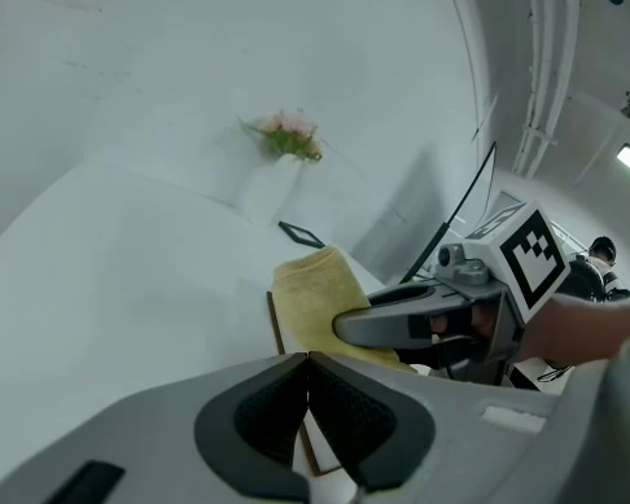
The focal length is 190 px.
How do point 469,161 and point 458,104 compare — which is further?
point 469,161

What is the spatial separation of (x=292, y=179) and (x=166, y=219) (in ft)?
1.006

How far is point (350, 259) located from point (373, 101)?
624 mm

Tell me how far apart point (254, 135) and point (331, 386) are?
1.822ft

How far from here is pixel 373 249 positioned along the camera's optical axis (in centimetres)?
125.3

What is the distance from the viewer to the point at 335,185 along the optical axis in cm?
73.7

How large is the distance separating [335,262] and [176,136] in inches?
18.47

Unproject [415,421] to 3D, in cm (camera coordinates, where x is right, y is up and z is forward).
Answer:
(3.0, -5.0, 4.3)

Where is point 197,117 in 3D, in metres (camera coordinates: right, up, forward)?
(-0.266, 0.310, 0.352)

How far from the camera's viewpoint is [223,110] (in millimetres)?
377

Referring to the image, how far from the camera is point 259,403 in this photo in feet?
0.201

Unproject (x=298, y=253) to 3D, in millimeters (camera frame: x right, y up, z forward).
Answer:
(-43, -3, 516)

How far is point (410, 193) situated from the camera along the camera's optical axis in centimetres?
113.8

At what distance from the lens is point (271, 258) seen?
393 mm

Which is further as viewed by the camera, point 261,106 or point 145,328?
point 261,106

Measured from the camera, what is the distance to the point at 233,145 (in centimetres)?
44.3

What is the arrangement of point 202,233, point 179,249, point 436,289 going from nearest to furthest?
1. point 436,289
2. point 179,249
3. point 202,233

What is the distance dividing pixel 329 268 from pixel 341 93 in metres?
0.636

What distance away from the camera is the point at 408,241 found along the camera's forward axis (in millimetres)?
1574

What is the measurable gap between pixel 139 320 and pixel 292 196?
0.581m

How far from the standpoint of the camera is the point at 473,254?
0.470ft

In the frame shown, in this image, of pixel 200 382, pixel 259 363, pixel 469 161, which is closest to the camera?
pixel 200 382

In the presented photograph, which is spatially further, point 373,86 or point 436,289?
point 373,86
